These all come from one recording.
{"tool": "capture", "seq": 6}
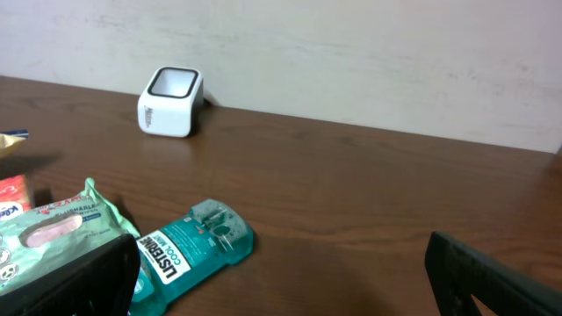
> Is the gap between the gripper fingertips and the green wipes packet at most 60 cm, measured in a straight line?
Yes
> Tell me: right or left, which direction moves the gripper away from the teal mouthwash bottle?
right
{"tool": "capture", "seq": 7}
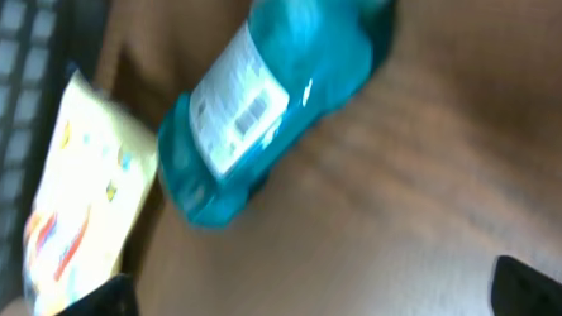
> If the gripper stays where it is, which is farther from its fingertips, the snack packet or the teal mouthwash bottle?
snack packet
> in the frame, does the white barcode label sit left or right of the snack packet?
right
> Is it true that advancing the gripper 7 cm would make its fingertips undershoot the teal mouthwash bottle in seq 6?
Yes
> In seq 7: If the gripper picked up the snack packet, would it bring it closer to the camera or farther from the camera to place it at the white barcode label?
closer
